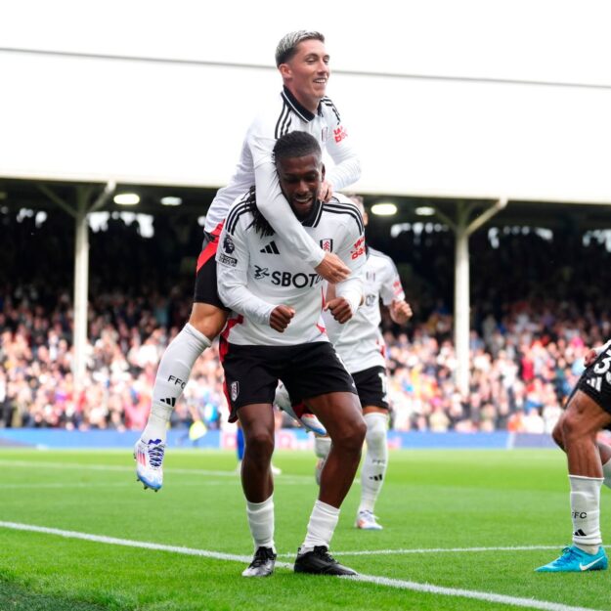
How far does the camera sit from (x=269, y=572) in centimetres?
648

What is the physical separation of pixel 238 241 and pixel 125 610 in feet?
6.67

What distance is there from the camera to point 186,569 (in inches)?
266

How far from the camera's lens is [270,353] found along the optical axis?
6.62 metres

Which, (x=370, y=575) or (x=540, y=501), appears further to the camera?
(x=540, y=501)

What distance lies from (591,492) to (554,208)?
102ft

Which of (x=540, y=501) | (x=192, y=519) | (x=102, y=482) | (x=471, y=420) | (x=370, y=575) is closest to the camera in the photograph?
(x=370, y=575)

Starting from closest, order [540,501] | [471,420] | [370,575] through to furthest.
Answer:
[370,575] < [540,501] < [471,420]

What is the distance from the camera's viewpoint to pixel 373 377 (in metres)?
10.4

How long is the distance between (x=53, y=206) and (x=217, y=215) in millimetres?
28119

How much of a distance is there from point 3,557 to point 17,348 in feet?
73.0

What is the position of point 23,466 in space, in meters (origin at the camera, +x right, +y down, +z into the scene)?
(-4.11, 2.36, 19.09)

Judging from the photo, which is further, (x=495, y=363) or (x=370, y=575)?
(x=495, y=363)

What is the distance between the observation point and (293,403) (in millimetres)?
6840

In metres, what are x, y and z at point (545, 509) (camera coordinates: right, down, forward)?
(2.14, 1.83, 11.67)

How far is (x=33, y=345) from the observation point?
30469mm

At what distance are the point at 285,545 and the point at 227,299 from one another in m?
2.20

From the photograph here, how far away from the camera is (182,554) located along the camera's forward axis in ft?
24.5

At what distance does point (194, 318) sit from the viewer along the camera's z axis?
7.02 metres

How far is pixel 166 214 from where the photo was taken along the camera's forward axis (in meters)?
36.7

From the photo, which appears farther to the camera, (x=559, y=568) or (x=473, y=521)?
(x=473, y=521)

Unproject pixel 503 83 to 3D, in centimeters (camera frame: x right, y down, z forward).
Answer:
(522, -583, 3434)

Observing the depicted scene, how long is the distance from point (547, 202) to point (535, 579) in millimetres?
28939
